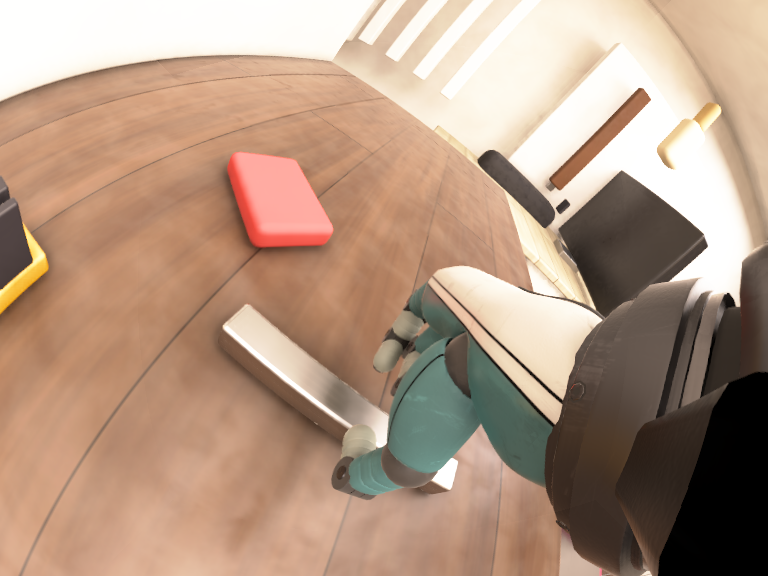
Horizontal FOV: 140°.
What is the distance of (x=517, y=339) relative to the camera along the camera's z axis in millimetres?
68

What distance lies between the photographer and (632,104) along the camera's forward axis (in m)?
1.191

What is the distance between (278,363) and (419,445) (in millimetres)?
105

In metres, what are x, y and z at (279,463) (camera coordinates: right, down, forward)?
(-0.059, 0.099, 0.151)

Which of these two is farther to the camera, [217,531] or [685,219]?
[685,219]

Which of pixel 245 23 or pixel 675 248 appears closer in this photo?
pixel 245 23

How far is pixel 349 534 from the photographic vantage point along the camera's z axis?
0.143m

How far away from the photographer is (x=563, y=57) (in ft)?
4.680

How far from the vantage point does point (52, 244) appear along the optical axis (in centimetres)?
12.3

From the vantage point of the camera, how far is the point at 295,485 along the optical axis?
14.8 centimetres

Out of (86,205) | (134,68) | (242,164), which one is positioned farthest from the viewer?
(134,68)

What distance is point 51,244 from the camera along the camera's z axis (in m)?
0.123

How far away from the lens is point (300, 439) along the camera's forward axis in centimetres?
16.8

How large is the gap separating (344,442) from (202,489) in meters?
0.081

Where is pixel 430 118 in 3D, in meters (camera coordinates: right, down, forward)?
(0.322, -1.173, 1.939)

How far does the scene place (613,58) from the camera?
1.153 meters

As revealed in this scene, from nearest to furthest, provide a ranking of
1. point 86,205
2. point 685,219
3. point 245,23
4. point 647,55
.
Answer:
1. point 86,205
2. point 245,23
3. point 685,219
4. point 647,55

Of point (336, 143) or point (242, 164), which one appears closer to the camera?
point (242, 164)

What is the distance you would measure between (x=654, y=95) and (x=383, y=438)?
2.362 metres

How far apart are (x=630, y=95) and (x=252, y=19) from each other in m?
2.067

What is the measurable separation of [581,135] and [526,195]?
1.893ft

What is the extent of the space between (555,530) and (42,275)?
0.485m

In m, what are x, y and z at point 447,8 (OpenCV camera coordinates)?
(0.412, -1.814, 1.435)
